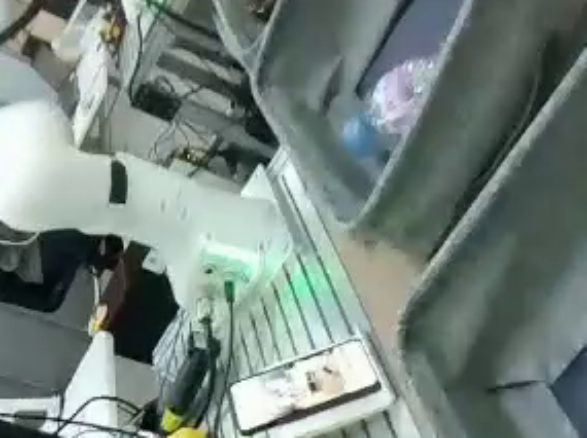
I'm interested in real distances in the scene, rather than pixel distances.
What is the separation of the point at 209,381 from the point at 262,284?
155mm

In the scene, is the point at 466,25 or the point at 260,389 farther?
the point at 260,389

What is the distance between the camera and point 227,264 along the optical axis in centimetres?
100.3

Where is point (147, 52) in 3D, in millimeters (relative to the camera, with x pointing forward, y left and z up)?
(2196, 433, 514)

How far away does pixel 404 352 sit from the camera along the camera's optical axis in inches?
14.31

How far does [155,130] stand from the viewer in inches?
99.69

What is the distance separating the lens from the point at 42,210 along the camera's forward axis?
88.3cm

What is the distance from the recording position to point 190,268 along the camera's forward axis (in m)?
1.01

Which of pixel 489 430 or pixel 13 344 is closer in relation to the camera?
pixel 489 430

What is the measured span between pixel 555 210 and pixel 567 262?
0.105 feet

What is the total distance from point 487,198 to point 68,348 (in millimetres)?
4054

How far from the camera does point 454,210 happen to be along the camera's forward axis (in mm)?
454

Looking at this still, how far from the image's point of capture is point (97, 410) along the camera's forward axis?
113.6 cm

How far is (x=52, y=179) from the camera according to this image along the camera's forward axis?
0.87m

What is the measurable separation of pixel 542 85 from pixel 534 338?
0.15 meters

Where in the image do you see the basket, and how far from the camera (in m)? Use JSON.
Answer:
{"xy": [509, 391], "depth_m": 0.383}

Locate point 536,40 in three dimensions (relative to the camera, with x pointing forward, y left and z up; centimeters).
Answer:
(40.4, -13.9, 10.4)
